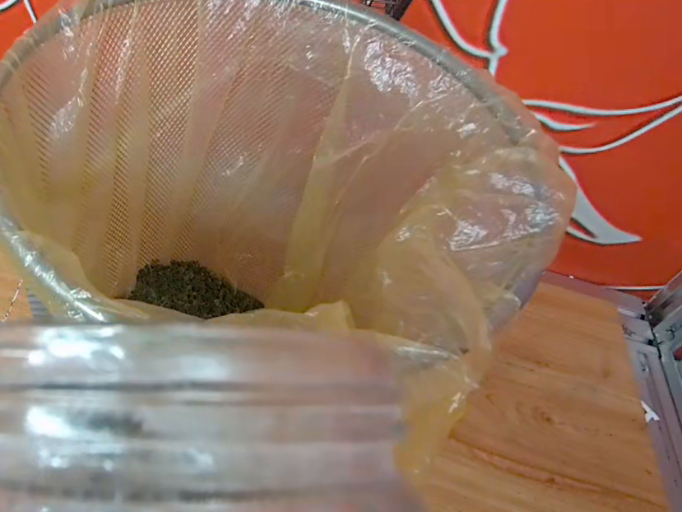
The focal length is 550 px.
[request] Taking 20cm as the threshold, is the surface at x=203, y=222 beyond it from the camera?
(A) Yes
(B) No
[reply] (A)
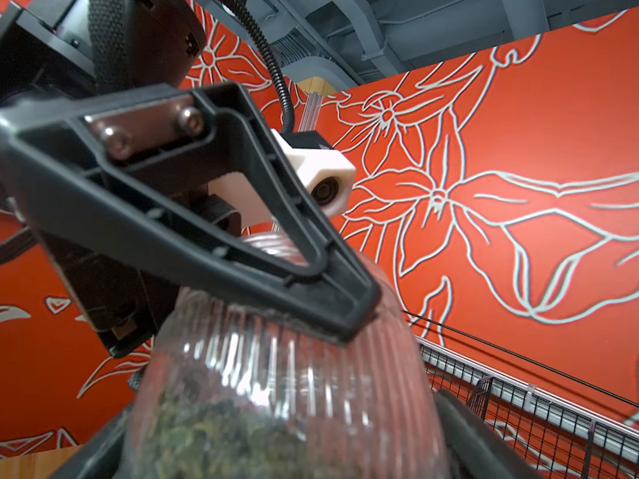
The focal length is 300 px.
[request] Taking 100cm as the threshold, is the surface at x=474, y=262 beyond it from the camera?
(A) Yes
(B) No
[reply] (B)
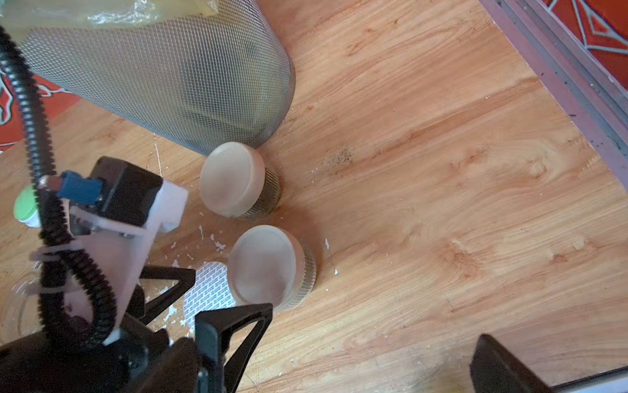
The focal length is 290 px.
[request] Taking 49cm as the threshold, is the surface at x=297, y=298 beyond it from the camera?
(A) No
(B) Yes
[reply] (A)
